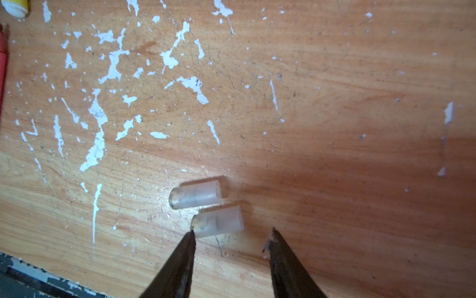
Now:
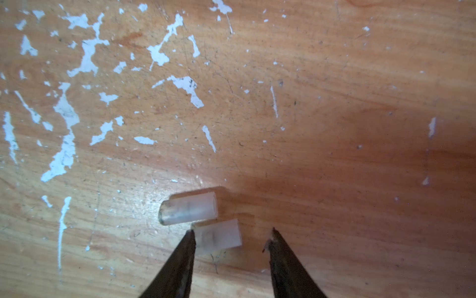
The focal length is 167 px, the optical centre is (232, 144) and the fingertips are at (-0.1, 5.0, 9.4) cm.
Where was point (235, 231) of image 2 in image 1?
[237, 217]
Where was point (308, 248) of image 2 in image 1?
[309, 238]
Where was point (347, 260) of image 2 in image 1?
[351, 252]
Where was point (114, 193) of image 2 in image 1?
[135, 181]
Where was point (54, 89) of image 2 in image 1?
[88, 94]
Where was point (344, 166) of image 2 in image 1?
[347, 156]
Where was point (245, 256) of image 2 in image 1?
[247, 242]
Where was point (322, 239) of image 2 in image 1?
[325, 229]
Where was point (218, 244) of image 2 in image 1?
[222, 229]
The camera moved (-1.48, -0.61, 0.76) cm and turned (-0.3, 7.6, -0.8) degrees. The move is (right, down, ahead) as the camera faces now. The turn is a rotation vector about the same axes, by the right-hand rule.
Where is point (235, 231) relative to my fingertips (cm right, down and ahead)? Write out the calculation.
Same point in image 1: (237, 217)
Lens distortion: small
With the camera's turn undone = (237, 217) rotated by (0.3, -7.6, 0.8) degrees = (214, 216)
Disparity in x = 214 - 235 = -21 px
Pixels from centre = 214 - 232 = -18 px
Depth = (focal length * move right - pixels from centre * move ahead) / disparity = (167 * (-1.48) - (-18) * 0.76) / (-21) = (-247.16 - (-13.68)) / (-21) = -233.48 / (-21) = 11.1 cm
Right of the camera ~ 0.2 cm
Down from the camera ~ 5.4 cm
Offset = (right, down, depth) - fingertips = (0.2, 5.4, 11.1) - (-0.1, 5.0, 9.4) = (0.3, 0.4, 1.7) cm
Between the fingers? maybe
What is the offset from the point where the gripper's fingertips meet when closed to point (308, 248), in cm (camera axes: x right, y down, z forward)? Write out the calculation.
Same point in image 1: (309, 238)
Lens distortion: small
With the camera's turn undone = (309, 238) rotated by (0.3, -7.6, 0.8) degrees = (282, 233)
Disparity in x = 282 - 308 = -26 px
Pixels from centre = 282 - 232 = 50 px
Depth = (focal length * move right - pixels from centre * move ahead) / disparity = (167 * (-1.48) - 50 * 0.76) / (-26) = (-247.16 - 38) / (-26) = -285.16 / (-26) = 11.0 cm
Right of the camera ~ 5.0 cm
Down from the camera ~ 6.5 cm
Offset = (right, down, depth) - fingertips = (5.0, 6.5, 11.0) - (-0.1, 5.0, 9.4) = (5.1, 1.5, 1.6) cm
Between the fingers? no
